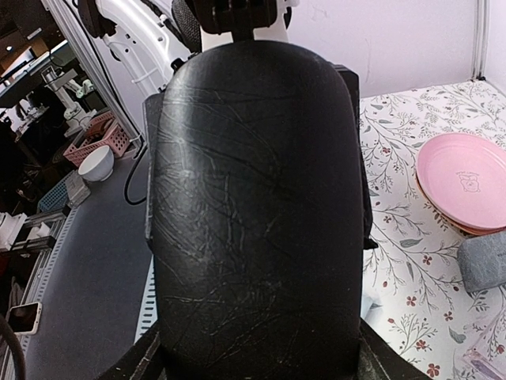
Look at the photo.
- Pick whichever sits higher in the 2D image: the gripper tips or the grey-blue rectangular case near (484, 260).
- The grey-blue rectangular case near (484, 260).
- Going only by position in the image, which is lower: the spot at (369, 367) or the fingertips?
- The spot at (369, 367).
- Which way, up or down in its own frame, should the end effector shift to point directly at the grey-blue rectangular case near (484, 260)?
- Down.
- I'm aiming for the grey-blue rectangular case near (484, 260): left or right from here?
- Right.
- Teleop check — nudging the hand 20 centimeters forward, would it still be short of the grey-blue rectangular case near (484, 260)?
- No.
